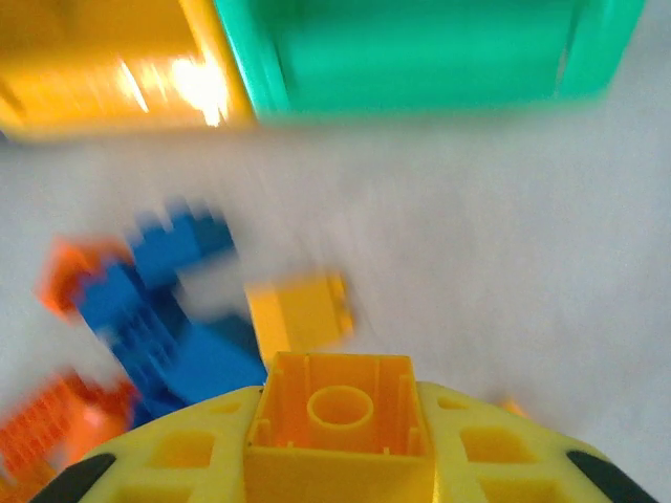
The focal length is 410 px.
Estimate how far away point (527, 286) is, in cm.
16.6
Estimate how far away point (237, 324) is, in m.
0.187
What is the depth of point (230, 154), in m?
0.195
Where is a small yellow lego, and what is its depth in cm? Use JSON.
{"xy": [301, 314], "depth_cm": 16.4}
